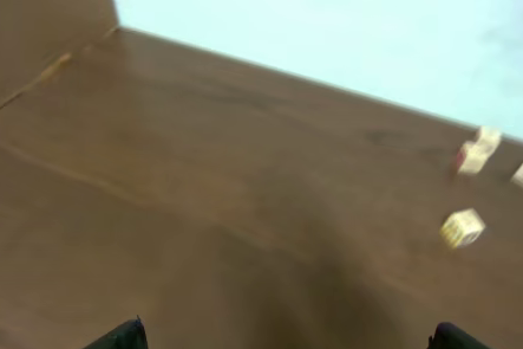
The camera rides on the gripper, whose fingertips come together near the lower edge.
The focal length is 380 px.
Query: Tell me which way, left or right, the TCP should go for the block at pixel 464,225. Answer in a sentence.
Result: Aligning the TCP with the block at pixel 464,225 requires a shift to the right.
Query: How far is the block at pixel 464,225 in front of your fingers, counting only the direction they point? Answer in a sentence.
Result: Along the tool axis, the block at pixel 464,225 sits beyond the tool tip by 33.3 cm.
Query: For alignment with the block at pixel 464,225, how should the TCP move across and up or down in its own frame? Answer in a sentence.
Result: The gripper should go 21.0 cm to the right and 15.0 cm down.
